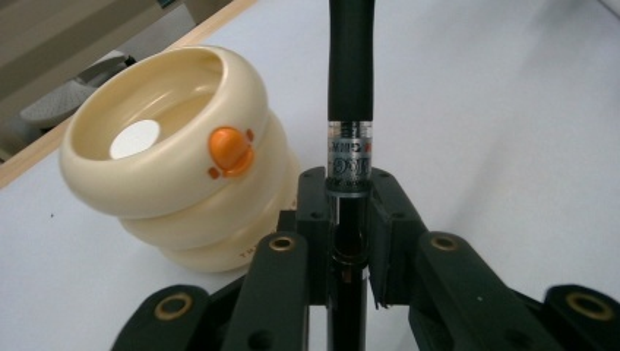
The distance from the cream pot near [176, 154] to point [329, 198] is 7.0 centimetres.
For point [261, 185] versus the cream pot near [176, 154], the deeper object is point [261, 185].
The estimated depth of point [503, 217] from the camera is 17.4 centimetres.
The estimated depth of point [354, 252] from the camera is 8.4 centimetres.
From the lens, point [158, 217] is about 14.1 centimetres away.
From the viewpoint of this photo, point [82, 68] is 120.9 centimetres away.
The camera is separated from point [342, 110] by 7.7 centimetres.
